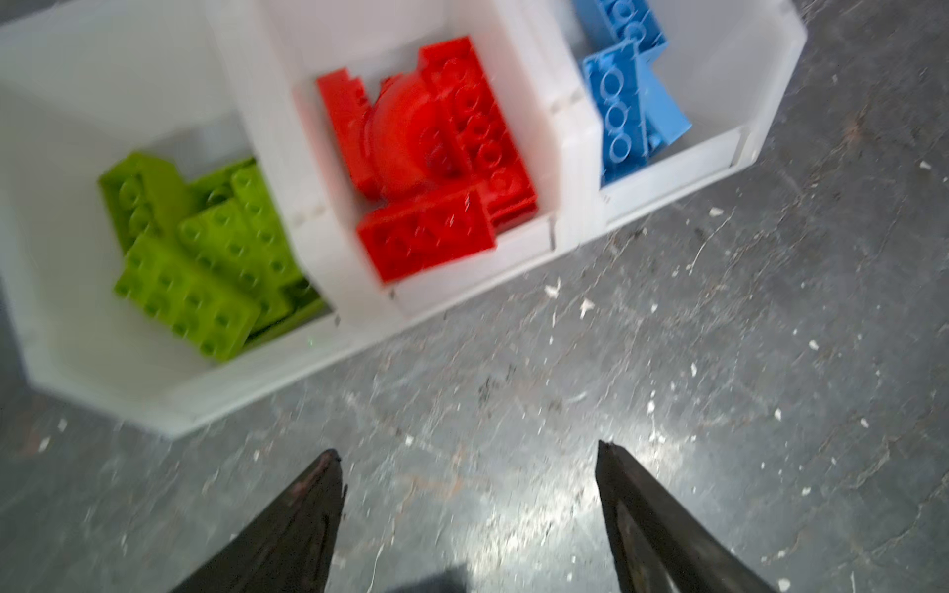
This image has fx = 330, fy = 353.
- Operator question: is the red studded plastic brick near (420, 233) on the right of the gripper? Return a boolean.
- false
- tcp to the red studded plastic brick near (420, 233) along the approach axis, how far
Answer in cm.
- Roughly 9.7 centimeters ahead of the tips.
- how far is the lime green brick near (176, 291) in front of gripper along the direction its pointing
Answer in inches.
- About 3.3 inches.
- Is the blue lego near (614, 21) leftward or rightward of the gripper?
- I'm going with right.
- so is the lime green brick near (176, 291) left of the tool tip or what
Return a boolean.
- true
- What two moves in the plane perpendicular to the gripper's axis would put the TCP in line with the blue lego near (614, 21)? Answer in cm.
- It's 9.4 centimeters right and 13.2 centimeters up in the gripper's frame.
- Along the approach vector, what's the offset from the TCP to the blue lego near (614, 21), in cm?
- 19.9 centimeters or so.
